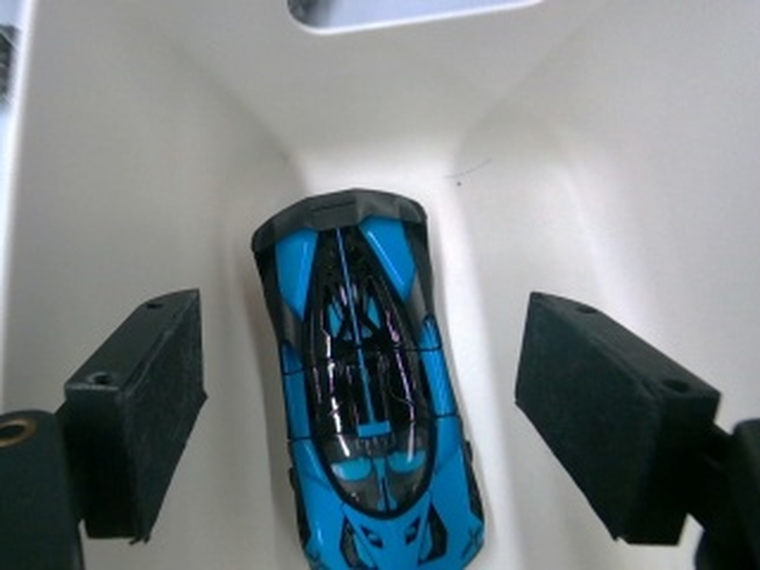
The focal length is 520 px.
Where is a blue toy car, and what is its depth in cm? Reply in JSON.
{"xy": [383, 478], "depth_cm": 18.6}
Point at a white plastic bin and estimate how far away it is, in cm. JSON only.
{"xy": [590, 127], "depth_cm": 21.1}
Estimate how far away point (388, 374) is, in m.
0.191
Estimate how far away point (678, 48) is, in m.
0.165
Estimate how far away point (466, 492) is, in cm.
18.5
